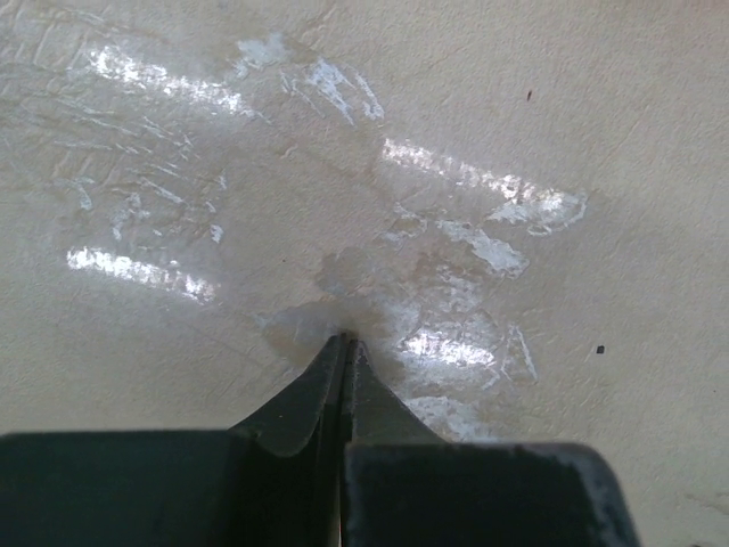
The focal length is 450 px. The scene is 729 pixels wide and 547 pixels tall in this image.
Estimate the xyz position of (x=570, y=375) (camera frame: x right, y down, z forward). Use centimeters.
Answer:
(7.3, 3.6, 16.2)

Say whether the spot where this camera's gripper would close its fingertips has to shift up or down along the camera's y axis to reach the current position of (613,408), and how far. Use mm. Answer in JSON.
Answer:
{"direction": "down", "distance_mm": 25}

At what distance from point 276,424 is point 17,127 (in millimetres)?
121

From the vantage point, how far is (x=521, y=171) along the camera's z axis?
14.3cm

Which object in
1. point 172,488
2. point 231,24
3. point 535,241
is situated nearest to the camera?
point 172,488

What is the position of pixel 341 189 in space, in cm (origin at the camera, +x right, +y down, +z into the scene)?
(-1.0, -2.7, 13.9)

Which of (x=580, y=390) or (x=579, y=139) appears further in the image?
(x=580, y=390)

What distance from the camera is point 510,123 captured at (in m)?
0.139

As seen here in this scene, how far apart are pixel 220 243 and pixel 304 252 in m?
0.027

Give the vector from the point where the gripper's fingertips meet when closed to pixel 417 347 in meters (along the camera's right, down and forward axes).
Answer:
(0.024, 0.000, 0.006)

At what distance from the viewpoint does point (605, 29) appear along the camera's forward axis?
134mm

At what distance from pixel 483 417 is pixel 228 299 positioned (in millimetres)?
100

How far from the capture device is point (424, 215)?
0.144 metres

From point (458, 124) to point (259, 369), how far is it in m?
0.103

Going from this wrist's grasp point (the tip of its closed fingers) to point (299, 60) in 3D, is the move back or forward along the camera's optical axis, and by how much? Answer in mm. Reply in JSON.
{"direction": "back", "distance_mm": 19}

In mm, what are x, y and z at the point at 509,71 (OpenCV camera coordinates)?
(42, -63, 135)

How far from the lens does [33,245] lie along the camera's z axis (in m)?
0.136

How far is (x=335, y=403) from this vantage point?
90mm

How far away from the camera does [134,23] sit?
124mm

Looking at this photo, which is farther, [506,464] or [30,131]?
[30,131]

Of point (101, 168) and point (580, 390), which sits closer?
point (101, 168)

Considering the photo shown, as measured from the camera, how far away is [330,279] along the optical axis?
14.6cm

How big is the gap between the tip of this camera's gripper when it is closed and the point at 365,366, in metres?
0.033

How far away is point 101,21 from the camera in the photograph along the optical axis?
12.3cm

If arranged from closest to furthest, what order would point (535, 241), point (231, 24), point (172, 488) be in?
point (172, 488) < point (231, 24) < point (535, 241)

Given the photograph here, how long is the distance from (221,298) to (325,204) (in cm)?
4.6

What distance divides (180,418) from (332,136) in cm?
10.9
